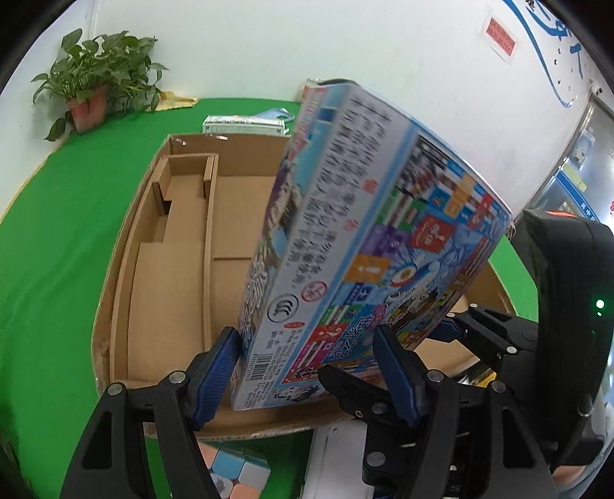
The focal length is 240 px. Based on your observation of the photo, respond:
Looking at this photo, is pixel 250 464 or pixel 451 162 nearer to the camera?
pixel 451 162

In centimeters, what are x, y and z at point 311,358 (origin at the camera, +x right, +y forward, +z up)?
(0.2, 12.2, -5.0)

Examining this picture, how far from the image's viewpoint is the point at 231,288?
0.242 metres

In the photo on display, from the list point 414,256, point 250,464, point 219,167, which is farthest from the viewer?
point 219,167

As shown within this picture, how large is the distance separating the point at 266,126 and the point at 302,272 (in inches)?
19.68

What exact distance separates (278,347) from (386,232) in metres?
0.072

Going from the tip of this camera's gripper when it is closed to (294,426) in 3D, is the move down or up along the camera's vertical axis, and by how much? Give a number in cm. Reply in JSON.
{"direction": "down", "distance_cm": 7.3}

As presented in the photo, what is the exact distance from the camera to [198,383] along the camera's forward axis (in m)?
0.075

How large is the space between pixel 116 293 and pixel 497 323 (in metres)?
0.306

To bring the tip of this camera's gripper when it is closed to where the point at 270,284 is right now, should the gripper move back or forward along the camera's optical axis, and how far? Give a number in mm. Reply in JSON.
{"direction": "back", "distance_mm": 44}

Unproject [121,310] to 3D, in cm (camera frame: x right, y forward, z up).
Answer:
(-15.2, 14.7, -3.6)

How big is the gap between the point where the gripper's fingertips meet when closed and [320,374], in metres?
0.031

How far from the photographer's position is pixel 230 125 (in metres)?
0.435

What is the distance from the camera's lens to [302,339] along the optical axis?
0.358 ft

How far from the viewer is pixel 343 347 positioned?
0.125 m

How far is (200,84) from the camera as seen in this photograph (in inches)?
22.92

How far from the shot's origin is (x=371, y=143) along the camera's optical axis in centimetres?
6.3

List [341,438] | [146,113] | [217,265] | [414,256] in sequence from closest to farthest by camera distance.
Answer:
[414,256] < [341,438] < [217,265] < [146,113]

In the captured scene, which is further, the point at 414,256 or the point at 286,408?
the point at 286,408

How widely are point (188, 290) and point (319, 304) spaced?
140mm

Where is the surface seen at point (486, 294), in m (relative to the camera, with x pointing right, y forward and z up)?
(0.267, 0.275, -0.041)

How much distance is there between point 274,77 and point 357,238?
2.843ft

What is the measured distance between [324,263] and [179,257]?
0.173m

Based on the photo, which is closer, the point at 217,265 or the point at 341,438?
the point at 341,438

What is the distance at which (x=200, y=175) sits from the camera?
285mm

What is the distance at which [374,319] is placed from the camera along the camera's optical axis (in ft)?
0.384

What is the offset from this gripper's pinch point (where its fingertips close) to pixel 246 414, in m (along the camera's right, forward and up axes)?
(-0.045, 0.019, -0.077)
